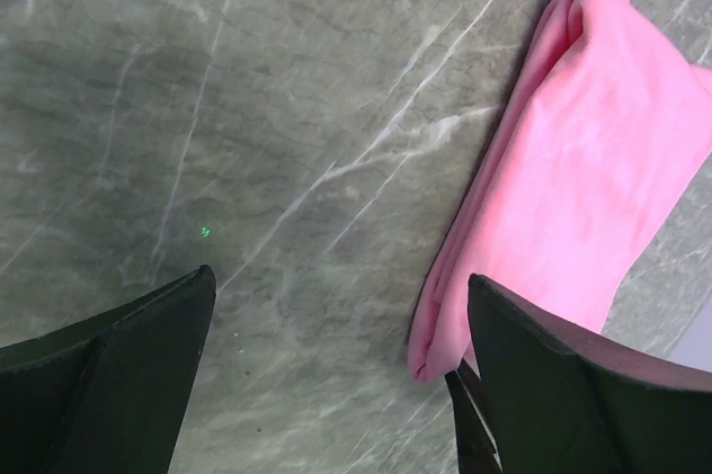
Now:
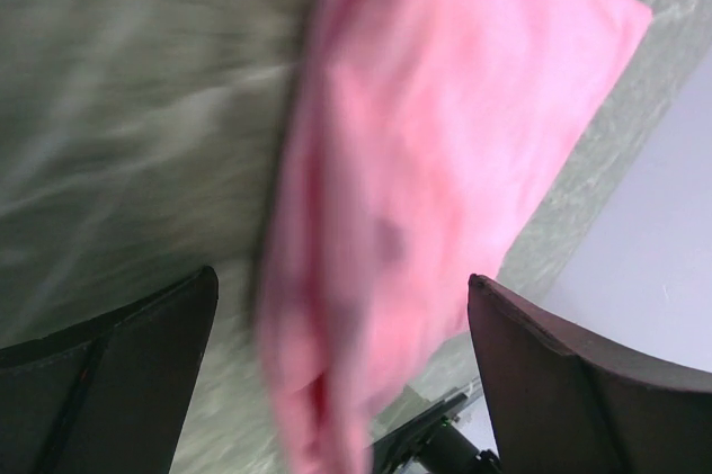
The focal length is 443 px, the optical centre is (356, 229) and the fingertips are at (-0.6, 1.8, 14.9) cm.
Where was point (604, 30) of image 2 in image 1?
[703, 98]
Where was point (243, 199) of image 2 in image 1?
[451, 190]
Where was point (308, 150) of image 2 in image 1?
[498, 150]
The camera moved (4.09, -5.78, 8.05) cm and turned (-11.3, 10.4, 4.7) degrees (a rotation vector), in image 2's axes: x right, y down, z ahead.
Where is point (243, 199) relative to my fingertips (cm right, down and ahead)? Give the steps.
In image 1: (451, 190)
Lens distortion: small
Corrected for the turn = (451, 190) rotated by (11.3, -10.4, -4.7) degrees = (364, 96)
Shift in x = 364 - 243 = 121 px
Pixels from centre = 364 - 356 = 8 px
Depth = (focal length * move right - pixels from centre * move ahead) / shift = (443 * 4.09 - 8 * 8.05) / 121 = (1811.87 - 64.4) / 121 = 1747.47 / 121 = 14.4 cm
Right of the camera = (x - centre x) * depth / focal length = (243 - 356) * 14.4 / 443 = -3.7 cm
Down from the camera = (y - centre y) * depth / focal length = (199 - 229) * 14.4 / 443 = -1.0 cm
From the fingertips = (right, down, depth) - fingertips = (-3.7, -1.0, 14.4) - (-0.6, 1.8, 14.9) = (-3.1, -2.8, -0.5) cm
Would the fingertips close on that exact spot? no
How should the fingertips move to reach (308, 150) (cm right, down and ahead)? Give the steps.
In image 1: (498, 150)
Lens distortion: small
Corrected for the turn = (498, 150) rotated by (11.3, -10.4, -4.7) degrees = (408, 52)
Shift in x = 408 - 308 = 100 px
Pixels from centre = 408 - 356 = 52 px
Depth = (focal length * move right - pixels from centre * move ahead) / shift = (443 * 4.09 - 52 * 8.05) / 100 = (1811.87 - 418.6) / 100 = 1393.27 / 100 = 13.9 cm
Right of the camera = (x - centre x) * depth / focal length = (308 - 356) * 13.9 / 443 = -1.5 cm
Down from the camera = (y - centre y) * depth / focal length = (150 - 229) * 13.9 / 443 = -2.5 cm
From the fingertips = (right, down, depth) - fingertips = (-1.5, -2.5, 13.9) - (-0.6, 1.8, 14.9) = (-0.9, -4.3, -1.0) cm
Would the fingertips close on that exact spot? no
